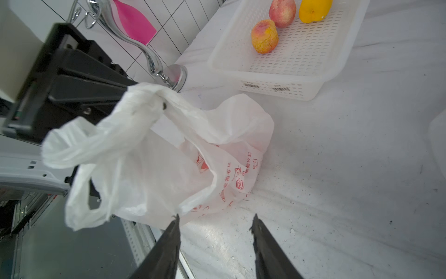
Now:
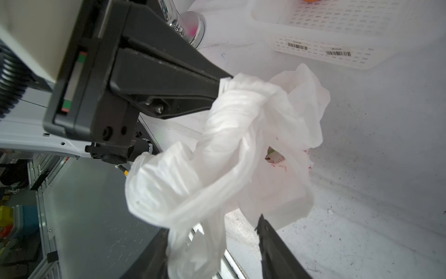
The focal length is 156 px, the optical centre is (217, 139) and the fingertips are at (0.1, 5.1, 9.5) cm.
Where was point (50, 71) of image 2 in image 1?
[11, 95]
